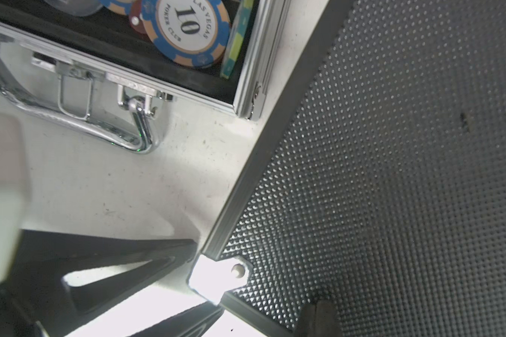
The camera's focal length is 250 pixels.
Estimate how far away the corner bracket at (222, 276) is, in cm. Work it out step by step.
Actual size ≈ 2.0 cm
Edge pixels: (195, 263), (242, 287)
Size in the image = sqrt((242 - 195)^2 + (287 - 263)^2) = 53 px
Depth = focal length * actual size / size in the image = 250 * 2.0 / 53 = 9.4 cm
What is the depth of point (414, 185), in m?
0.098
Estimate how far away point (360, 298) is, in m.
0.101
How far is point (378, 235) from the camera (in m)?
0.100
